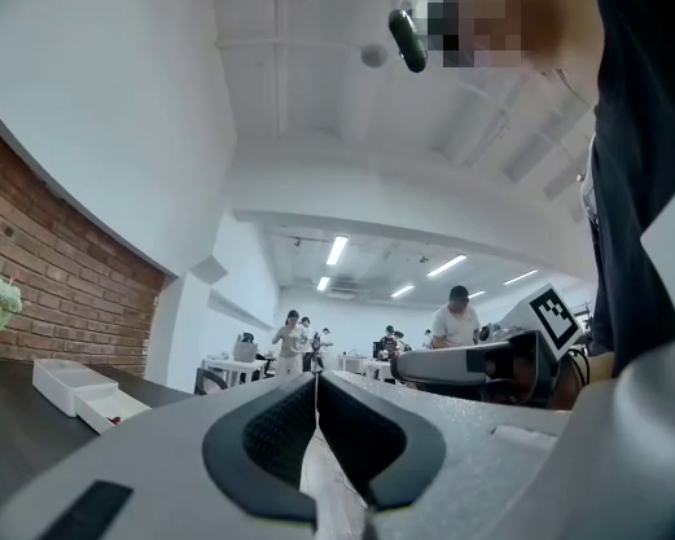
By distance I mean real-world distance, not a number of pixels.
Input: Please compute the straight-line distance between the spot at pixel 296,272 and the spot at pixel 327,292. Reply in plain English.
Output: Going straight from the spot at pixel 296,272 to the spot at pixel 327,292 covers 3.5 ft.
Input: How far is the spot at pixel 301,209 from the spot at pixel 343,231? Reply in plain English.
Output: distance from the spot at pixel 301,209 to the spot at pixel 343,231 is roughly 1.6 ft
Input: Quick sanity check: the spot at pixel 343,231 more than 13 ft out from the camera? (Y/N)
Output: N
Input: More than 1 ft between the camera and the spot at pixel 174,128? (Y/N)
Output: Y
Input: Please compute the straight-line distance between the spot at pixel 399,324 and the spot at pixel 174,128. Reply in plain English.
Output: Going straight from the spot at pixel 399,324 to the spot at pixel 174,128 covers 20.9 ft.
Input: What is the depth value of the spot at pixel 301,209? Reply in plain English.
Output: The z-distance from the camera to the spot at pixel 301,209 is 5.6 ft.
